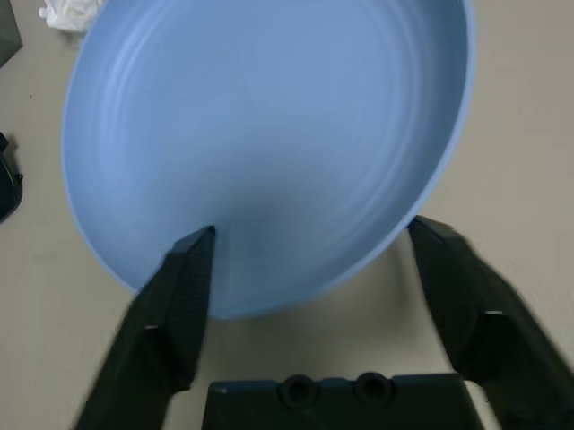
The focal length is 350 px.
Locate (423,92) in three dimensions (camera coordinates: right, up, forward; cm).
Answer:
(5.8, 5.0, 14.3)

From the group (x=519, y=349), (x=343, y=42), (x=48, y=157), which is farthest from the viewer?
(x=48, y=157)

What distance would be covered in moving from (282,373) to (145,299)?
0.291 feet

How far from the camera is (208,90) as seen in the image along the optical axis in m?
0.18

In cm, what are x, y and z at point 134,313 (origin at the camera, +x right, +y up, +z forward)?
(-3.5, -2.4, 8.4)

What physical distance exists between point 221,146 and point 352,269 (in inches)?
3.62

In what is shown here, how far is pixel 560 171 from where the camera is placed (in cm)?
12.8

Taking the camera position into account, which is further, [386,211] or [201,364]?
[201,364]

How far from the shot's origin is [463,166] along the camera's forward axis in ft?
0.46

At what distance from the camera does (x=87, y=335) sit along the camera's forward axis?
19.6cm

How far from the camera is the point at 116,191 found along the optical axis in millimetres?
186

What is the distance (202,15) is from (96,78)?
7.0cm

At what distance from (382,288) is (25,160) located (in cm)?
24.6

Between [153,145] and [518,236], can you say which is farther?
[153,145]

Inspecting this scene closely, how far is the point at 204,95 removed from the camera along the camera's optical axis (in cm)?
18.4

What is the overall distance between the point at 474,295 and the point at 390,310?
0.07 m

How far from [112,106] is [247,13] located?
0.299ft

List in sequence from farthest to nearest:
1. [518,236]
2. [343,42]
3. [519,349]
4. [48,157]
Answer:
1. [48,157]
2. [343,42]
3. [518,236]
4. [519,349]

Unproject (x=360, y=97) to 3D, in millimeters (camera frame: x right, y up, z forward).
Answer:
(35, 53, 157)

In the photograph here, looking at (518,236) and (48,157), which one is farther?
(48,157)

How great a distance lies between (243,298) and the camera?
151 millimetres

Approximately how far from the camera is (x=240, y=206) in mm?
166

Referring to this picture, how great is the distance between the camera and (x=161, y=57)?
20.0 centimetres
